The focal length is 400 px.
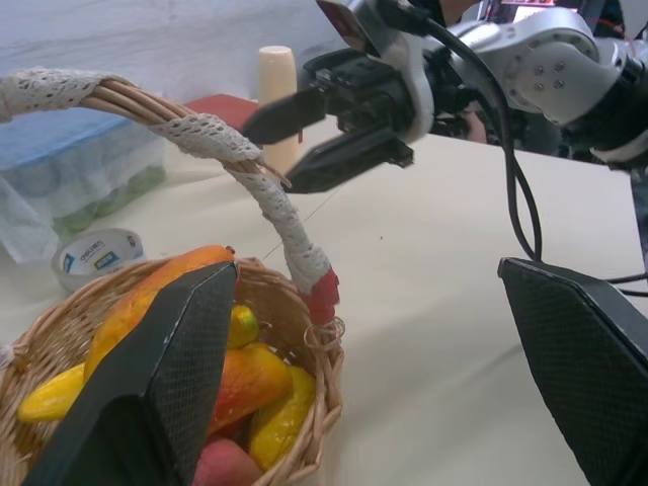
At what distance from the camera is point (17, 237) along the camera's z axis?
440 mm

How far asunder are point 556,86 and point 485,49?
52 millimetres

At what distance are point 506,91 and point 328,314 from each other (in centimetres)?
18.7

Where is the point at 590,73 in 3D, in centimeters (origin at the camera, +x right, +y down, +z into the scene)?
(16.4, -10.5, 24.1)

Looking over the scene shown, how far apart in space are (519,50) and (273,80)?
0.41 meters

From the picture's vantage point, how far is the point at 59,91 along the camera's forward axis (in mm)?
143

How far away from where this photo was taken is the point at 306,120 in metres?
0.27

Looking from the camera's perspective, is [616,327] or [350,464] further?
[350,464]

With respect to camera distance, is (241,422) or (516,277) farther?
(241,422)

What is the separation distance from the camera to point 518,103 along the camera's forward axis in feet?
0.87

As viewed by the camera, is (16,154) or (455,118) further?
(16,154)

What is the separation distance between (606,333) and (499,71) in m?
0.23

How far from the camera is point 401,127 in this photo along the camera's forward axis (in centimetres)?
23.3

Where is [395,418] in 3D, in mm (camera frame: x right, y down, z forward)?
(55, 131, 300)

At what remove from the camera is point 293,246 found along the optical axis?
18.9cm

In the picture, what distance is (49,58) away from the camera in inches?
26.19

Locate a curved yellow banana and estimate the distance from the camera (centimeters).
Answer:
(46, 396), 21.4 centimeters

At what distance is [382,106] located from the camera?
22.6 cm
